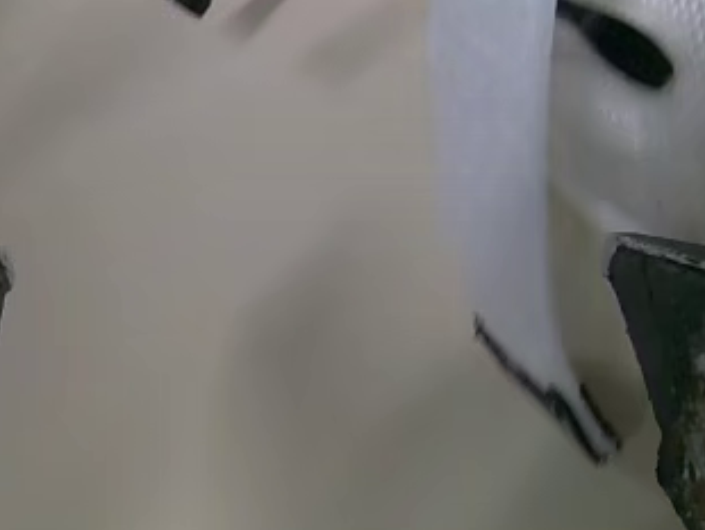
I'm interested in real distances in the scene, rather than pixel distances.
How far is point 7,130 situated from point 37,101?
0.012 m

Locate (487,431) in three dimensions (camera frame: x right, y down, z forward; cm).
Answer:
(1.9, 2.4, 13.7)

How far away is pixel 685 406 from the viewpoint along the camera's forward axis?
3.57 inches

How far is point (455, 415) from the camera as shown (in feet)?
0.462

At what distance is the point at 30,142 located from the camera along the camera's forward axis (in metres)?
0.228

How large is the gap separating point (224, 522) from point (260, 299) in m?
0.042

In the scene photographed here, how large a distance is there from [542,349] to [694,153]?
0.089ft

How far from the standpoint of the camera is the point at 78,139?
22.0cm

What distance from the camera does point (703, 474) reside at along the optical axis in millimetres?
88

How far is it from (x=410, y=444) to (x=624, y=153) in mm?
57

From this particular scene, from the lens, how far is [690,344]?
8.8 centimetres

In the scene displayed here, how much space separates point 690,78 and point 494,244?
27 millimetres

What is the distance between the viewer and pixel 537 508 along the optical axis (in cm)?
12.8

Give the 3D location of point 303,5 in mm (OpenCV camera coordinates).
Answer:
(-12, -62, 210)

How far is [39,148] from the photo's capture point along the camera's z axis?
0.740 ft

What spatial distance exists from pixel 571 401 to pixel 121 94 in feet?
0.495

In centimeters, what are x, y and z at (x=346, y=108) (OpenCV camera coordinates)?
(-0.2, -3.3, 18.7)

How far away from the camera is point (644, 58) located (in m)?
0.100
